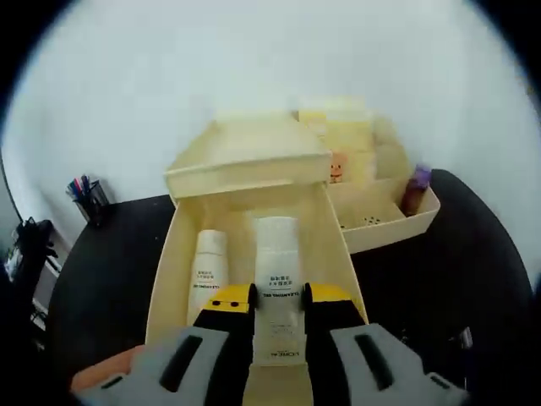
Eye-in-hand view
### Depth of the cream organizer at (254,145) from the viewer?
15.3 cm

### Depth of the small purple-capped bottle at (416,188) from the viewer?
20.0 cm

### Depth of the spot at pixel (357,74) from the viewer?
24.7 cm

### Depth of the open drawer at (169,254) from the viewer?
11.1 cm

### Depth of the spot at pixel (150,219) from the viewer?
30.0 cm

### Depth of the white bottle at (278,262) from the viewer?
10.7 cm

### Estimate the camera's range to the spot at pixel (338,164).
25.5 cm

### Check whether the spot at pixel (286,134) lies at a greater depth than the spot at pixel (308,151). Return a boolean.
true

